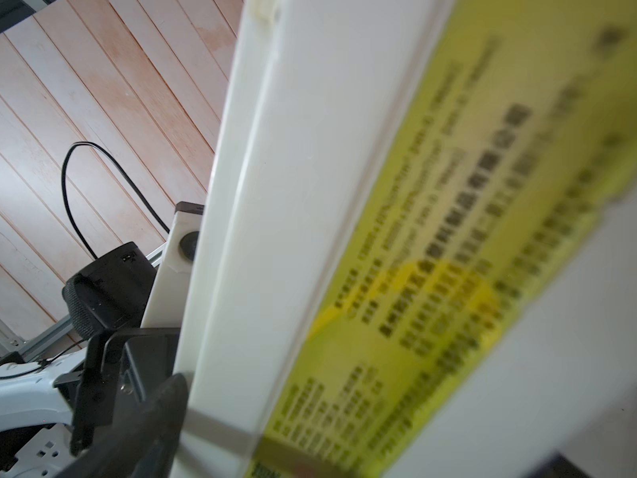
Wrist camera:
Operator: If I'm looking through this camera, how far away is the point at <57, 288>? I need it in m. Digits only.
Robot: 0.623
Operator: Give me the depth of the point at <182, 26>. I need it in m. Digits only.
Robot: 0.596
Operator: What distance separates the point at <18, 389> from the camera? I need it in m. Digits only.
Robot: 0.277
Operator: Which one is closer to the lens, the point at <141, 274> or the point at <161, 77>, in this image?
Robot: point at <141, 274>
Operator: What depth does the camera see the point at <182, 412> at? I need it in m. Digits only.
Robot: 0.090
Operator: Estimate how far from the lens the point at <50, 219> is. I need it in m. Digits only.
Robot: 0.602
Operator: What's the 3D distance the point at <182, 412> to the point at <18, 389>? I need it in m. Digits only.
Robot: 0.333
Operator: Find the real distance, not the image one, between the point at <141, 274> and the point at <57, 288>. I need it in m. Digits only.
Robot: 0.617
